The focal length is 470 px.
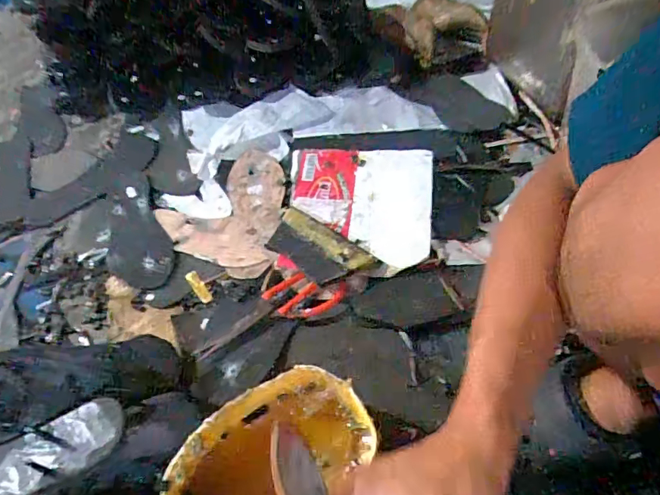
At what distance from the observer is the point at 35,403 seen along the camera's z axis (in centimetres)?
46.4

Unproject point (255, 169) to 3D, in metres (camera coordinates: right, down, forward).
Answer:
(-0.122, -0.127, 0.768)

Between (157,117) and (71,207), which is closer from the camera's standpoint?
(71,207)

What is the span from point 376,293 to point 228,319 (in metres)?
0.19

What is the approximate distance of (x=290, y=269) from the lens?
2.072 feet

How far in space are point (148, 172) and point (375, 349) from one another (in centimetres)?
48.2

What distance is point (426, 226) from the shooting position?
0.67 m

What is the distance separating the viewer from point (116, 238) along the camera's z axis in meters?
0.70

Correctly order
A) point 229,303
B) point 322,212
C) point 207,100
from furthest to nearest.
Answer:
point 207,100, point 322,212, point 229,303

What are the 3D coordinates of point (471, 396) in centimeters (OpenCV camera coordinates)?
(8.2, 8.7, 27.8)

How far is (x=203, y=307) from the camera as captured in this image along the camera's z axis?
2.061 ft

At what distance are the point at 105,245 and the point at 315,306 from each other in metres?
0.34

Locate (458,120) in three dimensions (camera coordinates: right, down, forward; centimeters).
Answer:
(21.2, -21.0, 79.3)

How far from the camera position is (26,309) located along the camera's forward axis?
0.64 meters

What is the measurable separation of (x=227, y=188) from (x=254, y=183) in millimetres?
45

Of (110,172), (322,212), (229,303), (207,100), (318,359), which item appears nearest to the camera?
(318,359)

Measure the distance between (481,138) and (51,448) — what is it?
709 mm

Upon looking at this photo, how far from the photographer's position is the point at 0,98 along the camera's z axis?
0.86 metres

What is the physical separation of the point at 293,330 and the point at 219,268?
0.16 meters

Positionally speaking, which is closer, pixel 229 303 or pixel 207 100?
pixel 229 303

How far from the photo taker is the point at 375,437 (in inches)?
17.20

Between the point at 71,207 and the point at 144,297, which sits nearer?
the point at 144,297

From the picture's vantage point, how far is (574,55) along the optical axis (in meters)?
0.69
